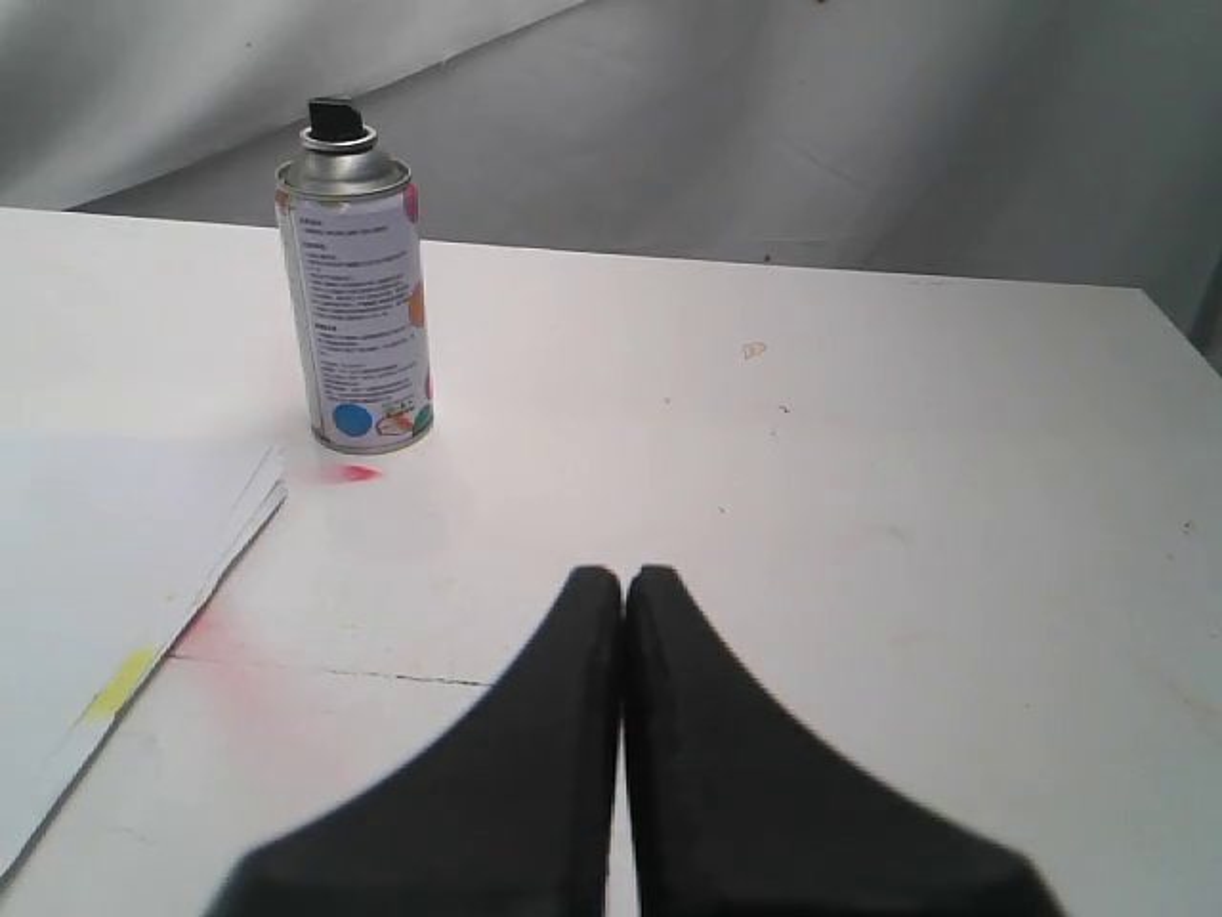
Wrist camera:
Set the gripper width for the can @ 346,199: how wide is it (centimetres)? Number only. 6
What is the longest dimension of the can @ 346,199 (centimetres)? Number only. 16
What's the depth of the can @ 346,199 in this frame (centimetres)? Number only. 40
If you stretched a string from the can @ 346,199 straight to the black nozzle @ 337,123, how long would it be (centimetres)? Number only. 3
